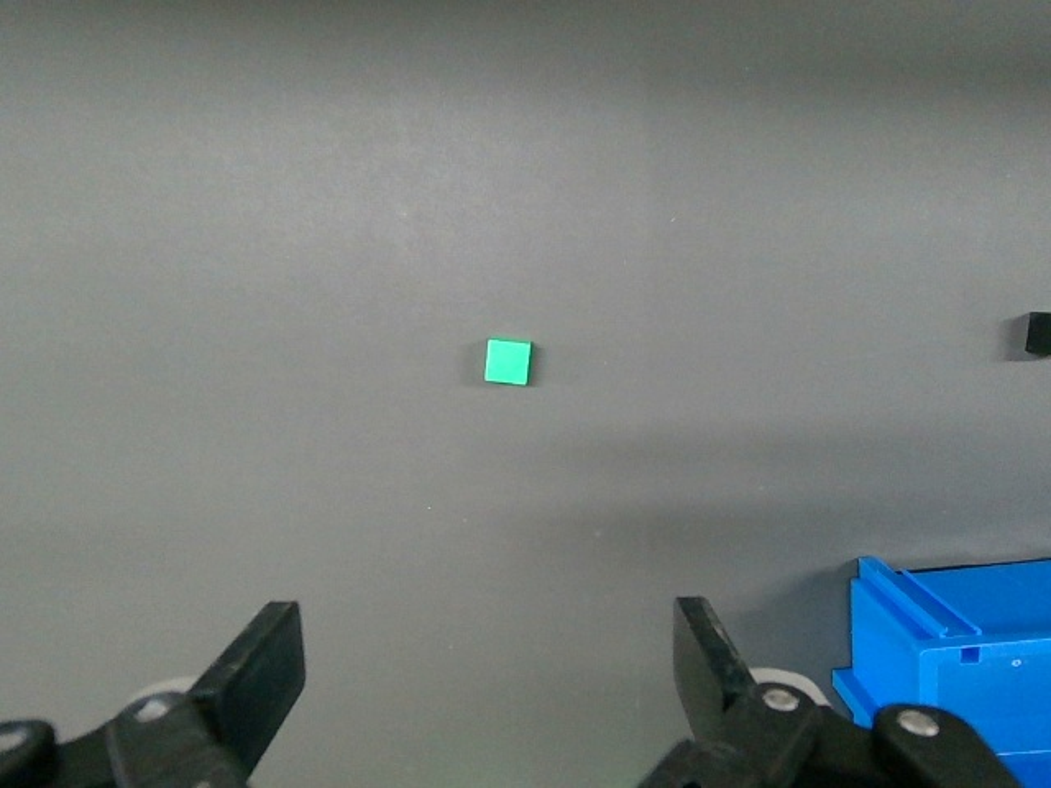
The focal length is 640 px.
[request] Estimate how far from the lens the green cube is. No need to be exact.
[reply] 54 centimeters
[request] Is the green cube's width bigger than 1.9 centimeters? (Y/N)
[reply] Y
